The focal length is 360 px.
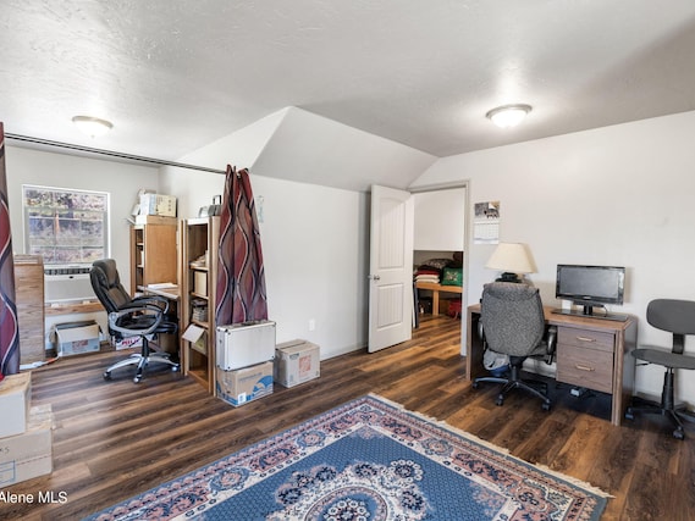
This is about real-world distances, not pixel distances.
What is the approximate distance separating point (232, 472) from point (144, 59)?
2.44 metres

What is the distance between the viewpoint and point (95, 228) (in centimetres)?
459

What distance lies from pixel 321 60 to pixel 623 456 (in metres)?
3.03

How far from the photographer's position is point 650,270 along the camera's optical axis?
313 cm

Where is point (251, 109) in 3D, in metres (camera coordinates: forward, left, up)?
(2.84, 0.78, 1.21)

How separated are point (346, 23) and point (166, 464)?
2589mm

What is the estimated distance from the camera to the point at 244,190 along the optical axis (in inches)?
122

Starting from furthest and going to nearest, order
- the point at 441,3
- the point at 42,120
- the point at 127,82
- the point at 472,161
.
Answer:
the point at 472,161 → the point at 42,120 → the point at 127,82 → the point at 441,3

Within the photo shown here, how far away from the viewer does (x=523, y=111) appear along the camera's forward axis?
9.24ft

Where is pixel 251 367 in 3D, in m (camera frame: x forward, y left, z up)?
(2.93, 0.80, -0.89)

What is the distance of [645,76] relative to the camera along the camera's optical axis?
2.34 metres

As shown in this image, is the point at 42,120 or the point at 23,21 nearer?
the point at 23,21

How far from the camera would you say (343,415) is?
270cm

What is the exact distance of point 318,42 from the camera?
1912 mm

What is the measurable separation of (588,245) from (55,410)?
4.69 m

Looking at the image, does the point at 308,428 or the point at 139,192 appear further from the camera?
the point at 139,192

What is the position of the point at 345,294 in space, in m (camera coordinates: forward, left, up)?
(4.28, 0.04, -0.41)

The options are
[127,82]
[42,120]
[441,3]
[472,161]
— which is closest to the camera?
[441,3]

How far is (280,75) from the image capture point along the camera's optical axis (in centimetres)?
227

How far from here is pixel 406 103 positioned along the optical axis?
109 inches

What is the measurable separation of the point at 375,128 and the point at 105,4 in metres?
2.25

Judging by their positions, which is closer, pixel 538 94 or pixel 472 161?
pixel 538 94

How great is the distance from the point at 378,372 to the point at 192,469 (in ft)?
6.64
